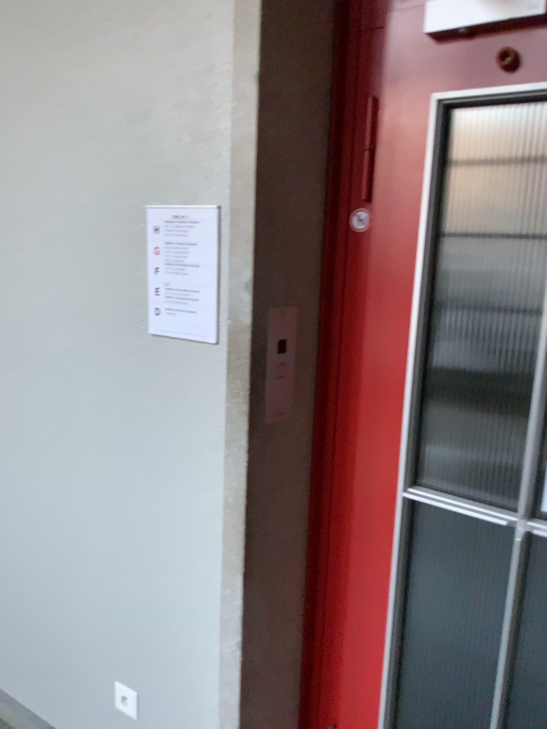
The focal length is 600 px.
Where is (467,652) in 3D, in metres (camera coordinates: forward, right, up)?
(3.99, 1.29, -1.96)

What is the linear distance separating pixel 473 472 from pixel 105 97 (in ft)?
10.3

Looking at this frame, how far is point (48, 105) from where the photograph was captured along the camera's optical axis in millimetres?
1577

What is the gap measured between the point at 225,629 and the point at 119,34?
4.62 ft

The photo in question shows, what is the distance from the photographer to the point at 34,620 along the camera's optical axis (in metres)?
1.96

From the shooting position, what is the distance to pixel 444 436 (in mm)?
3785

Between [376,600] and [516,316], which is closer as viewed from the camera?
[376,600]

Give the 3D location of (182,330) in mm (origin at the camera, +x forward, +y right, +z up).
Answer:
(1403, -210, 61)

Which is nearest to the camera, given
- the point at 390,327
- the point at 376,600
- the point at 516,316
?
the point at 390,327

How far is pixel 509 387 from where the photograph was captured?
3.63 meters

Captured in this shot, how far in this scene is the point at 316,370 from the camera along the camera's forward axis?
1458 millimetres

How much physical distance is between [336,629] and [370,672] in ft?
0.43

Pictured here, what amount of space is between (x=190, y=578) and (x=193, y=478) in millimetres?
269

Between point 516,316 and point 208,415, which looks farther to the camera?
point 516,316

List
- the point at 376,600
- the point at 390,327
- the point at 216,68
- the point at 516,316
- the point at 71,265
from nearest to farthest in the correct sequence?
the point at 216,68 → the point at 390,327 → the point at 376,600 → the point at 71,265 → the point at 516,316

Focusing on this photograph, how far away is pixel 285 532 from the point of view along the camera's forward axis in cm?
145

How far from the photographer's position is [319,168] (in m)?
1.34

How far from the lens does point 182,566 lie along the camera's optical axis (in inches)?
60.0

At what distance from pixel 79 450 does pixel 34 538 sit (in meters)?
0.42

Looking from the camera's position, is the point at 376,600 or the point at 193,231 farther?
the point at 376,600

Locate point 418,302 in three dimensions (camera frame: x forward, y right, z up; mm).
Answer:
(1345, 328, 122)

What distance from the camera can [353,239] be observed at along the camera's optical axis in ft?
4.55

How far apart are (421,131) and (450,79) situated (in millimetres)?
110
